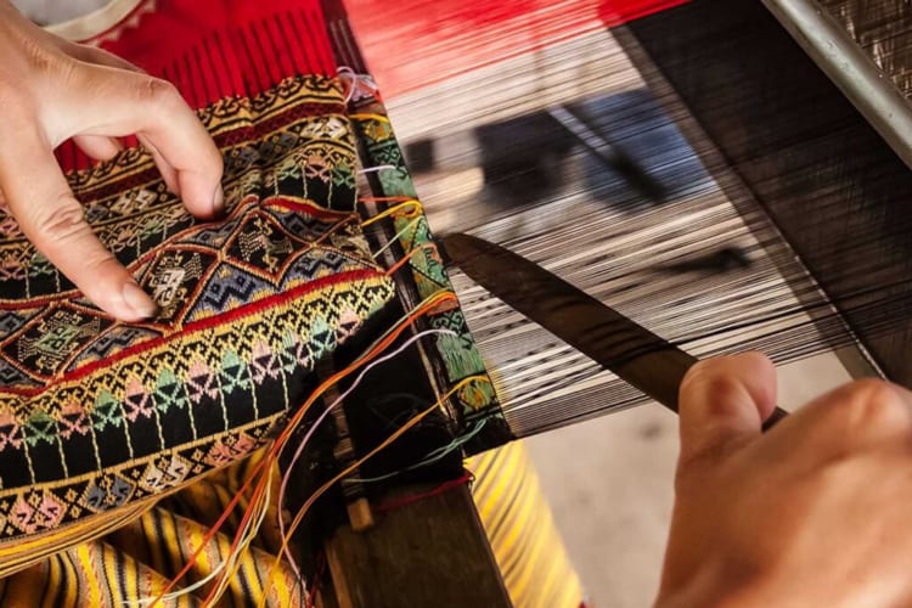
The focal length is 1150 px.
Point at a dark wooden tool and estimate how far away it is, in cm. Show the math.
Location: (579, 319)
Edges: (443, 238), (766, 428)
Apparent size = sqrt((766 - 443)^2 + (428 - 238)^2) = 375 px
Real size ≈ 19.0 cm
Depth = focal length * real size / apparent size = 1150 * 19.0 / 375 = 58.3 cm
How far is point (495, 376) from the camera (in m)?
0.622
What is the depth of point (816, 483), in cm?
38.8
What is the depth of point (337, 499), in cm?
57.4
